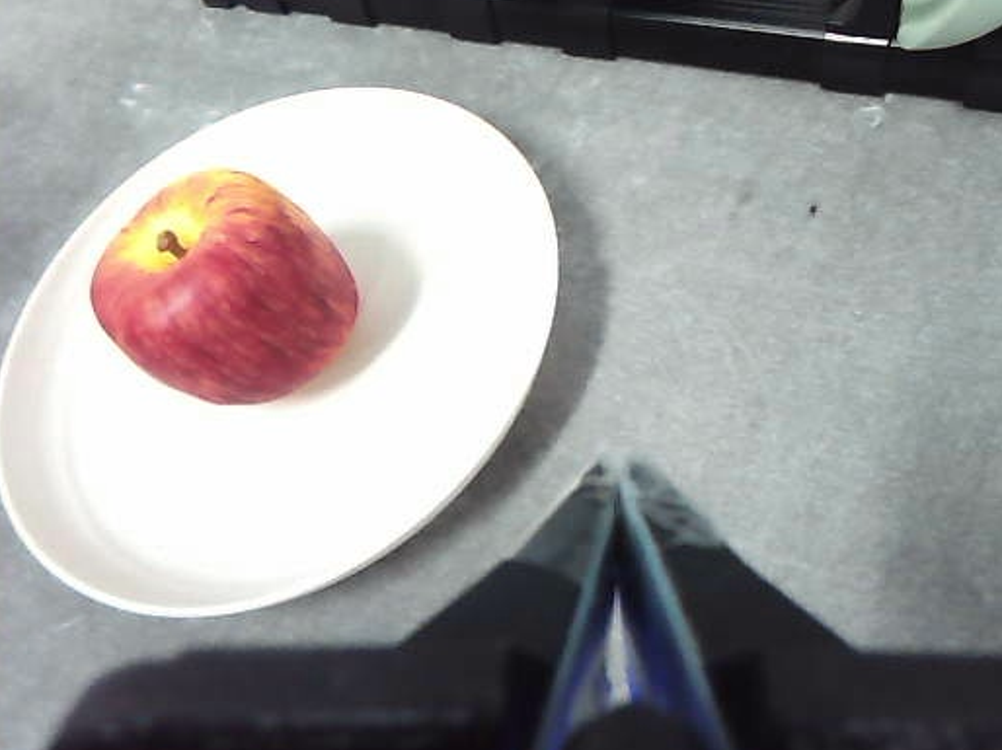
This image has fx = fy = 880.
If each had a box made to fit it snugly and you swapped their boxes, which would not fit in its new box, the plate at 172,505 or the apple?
The plate.
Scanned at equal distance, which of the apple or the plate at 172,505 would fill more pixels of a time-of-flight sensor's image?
The plate.
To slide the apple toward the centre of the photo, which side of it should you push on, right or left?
Left.
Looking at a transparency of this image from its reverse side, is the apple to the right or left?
Right.
